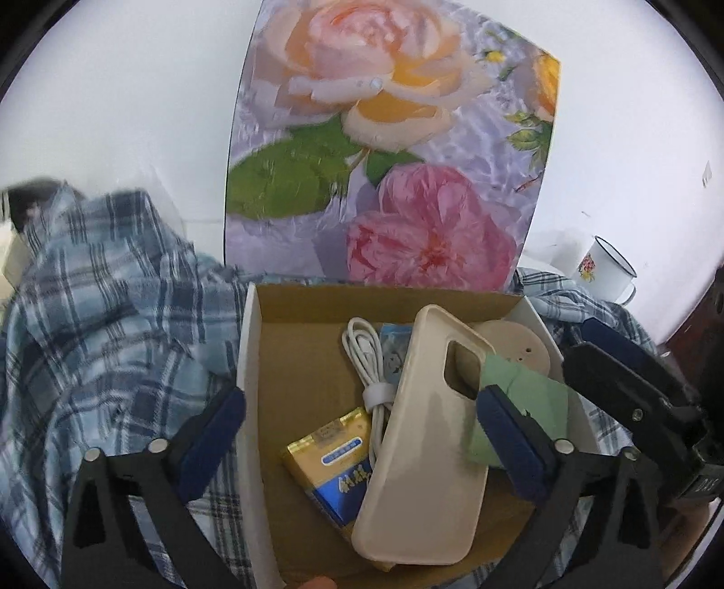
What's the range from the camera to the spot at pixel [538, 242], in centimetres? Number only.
40.4
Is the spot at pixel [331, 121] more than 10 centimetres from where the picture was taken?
Yes.
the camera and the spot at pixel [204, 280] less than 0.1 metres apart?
No.
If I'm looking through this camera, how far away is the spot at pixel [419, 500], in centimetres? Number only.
10.8
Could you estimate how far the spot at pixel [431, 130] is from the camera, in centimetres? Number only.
19.2
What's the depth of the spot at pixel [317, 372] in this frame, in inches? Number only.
7.0
